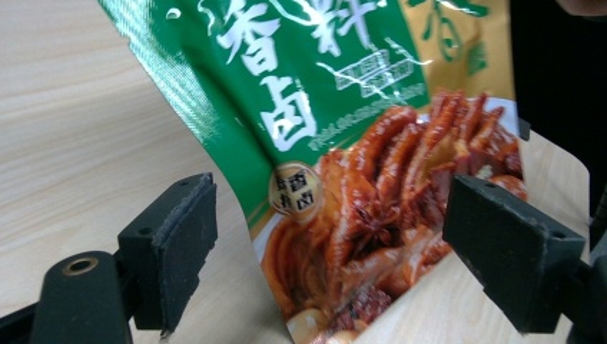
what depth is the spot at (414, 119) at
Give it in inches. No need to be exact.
6 inches

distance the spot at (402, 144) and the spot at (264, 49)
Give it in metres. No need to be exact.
0.07 metres

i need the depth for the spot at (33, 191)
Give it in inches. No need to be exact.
6 inches

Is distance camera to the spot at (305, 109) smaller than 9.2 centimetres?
No

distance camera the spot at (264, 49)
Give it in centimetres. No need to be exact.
11 centimetres

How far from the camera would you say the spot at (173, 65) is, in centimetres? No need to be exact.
10 centimetres

